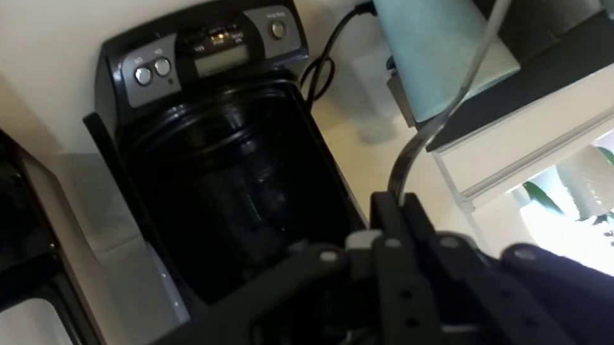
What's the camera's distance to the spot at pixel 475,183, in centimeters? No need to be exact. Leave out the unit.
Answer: 69
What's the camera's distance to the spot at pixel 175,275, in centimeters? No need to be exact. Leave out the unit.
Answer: 37
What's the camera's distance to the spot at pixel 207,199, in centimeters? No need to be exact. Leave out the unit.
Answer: 43
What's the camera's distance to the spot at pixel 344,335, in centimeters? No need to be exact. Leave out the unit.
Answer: 12
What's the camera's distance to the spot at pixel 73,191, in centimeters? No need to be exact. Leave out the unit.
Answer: 49
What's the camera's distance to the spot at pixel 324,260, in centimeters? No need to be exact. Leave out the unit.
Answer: 12
